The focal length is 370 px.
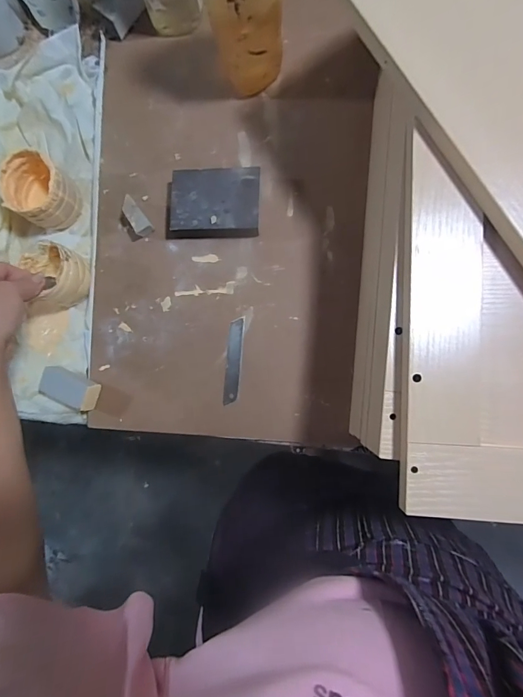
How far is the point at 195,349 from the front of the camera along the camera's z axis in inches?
17.13

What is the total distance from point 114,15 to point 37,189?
0.717 ft

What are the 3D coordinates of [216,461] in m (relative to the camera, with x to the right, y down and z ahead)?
(-0.184, 0.437, 1.405)

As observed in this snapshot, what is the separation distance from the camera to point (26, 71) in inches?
18.06

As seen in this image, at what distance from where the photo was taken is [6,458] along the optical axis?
30.2 centimetres

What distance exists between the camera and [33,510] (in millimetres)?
309

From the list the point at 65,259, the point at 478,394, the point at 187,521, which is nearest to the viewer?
the point at 478,394

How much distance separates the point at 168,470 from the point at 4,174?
3.809 feet

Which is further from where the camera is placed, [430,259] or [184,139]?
[184,139]

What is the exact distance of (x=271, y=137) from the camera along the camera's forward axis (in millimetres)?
446

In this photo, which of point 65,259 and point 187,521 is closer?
point 65,259

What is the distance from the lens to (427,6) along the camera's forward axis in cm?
27.6

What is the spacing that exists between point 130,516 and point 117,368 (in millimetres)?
1173

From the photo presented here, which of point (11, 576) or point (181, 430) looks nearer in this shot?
point (11, 576)

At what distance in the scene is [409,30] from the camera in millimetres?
276

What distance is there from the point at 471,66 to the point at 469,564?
390 mm

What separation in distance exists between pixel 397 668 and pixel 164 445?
4.152ft

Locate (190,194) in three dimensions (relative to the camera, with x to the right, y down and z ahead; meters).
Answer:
(-0.083, -0.171, 0.419)

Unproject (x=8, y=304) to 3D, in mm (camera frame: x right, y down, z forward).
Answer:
(-237, -40, 330)

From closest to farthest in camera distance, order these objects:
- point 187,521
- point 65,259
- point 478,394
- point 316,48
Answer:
point 478,394
point 65,259
point 316,48
point 187,521

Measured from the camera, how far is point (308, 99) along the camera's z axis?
17.69 inches

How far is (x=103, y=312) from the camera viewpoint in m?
0.443

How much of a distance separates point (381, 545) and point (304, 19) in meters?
0.586
